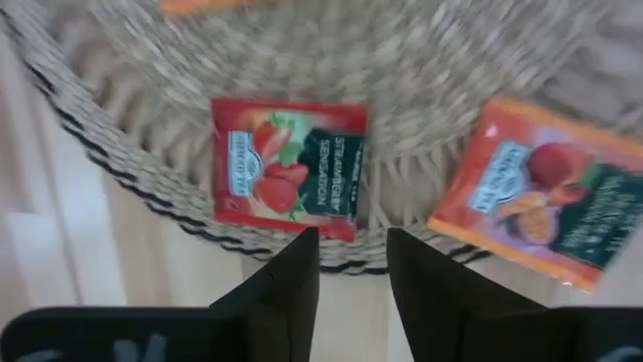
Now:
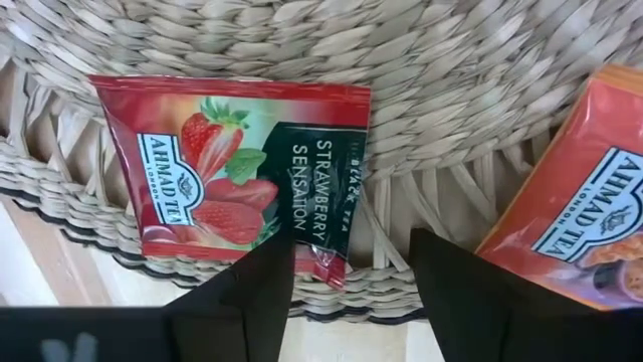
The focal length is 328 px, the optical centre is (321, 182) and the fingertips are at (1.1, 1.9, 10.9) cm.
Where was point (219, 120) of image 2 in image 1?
[279, 125]
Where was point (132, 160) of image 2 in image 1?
[221, 148]
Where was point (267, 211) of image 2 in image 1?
[301, 187]
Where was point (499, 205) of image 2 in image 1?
[447, 179]
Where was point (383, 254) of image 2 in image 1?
[375, 217]
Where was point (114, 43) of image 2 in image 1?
[217, 76]
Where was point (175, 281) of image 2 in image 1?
[224, 243]
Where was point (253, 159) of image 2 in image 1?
[296, 149]
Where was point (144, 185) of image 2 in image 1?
[225, 165]
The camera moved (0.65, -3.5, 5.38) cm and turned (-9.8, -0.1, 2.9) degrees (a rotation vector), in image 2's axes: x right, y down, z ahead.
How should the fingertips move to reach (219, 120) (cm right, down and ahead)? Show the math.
Match in image 1: (279, 125)
Lens distortion: small
Without the rotation = (279, 125) rotated by (9.8, 0.1, -2.9) degrees = (273, 67)
Shift in x = 273 − 219 = 54 px
Pixels from centre = 273 − 321 = -48 px
Depth = (focal length × move right − pixels from centre × move ahead) ÷ shift = (328 × 0.65 − (-48) × 5.38) ÷ 54 = (213.2 − (-258.24)) ÷ 54 = 471.44 ÷ 54 = 8.7 cm
Right of the camera = (x − centre x) × depth ÷ focal length = (219 − 321) × 8.7 ÷ 328 = -2.7 cm
Down from the camera = (y − centre y) × depth ÷ focal length = (120 − 182) × 8.7 ÷ 328 = -1.6 cm
Offset = (right, down, depth) − fingertips = (-2.7, -1.6, 8.7) − (1.1, 1.9, 10.9) = (-3.8, -3.5, -2.2) cm
If I closed now, would that point be between the fingertips? no
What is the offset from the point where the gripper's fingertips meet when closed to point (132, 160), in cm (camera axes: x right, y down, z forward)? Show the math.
Match in image 1: (221, 148)
Lens distortion: small
Without the rotation = (221, 148) rotated by (9.8, 0.1, -2.9) degrees = (215, 95)
Shift in x = 215 − 132 = 83 px
Pixels from centre = 215 − 321 = -106 px
Depth = (focal length × move right − pixels from centre × move ahead) ÷ shift = (328 × 0.65 − (-106) × 5.38) ÷ 83 = (213.2 − (-570.28)) ÷ 83 = 783.48 ÷ 83 = 9.4 cm
Right of the camera = (x − centre x) × depth ÷ focal length = (132 − 321) × 9.4 ÷ 328 = -5.4 cm
Down from the camera = (y − centre y) × depth ÷ focal length = (160 − 182) × 9.4 ÷ 328 = -0.6 cm
Offset = (right, down, depth) − fingertips = (-5.4, -0.6, 9.4) − (1.1, 1.9, 10.9) = (-6.5, -2.5, -1.5) cm
If I closed now, would that point be between the fingertips? no
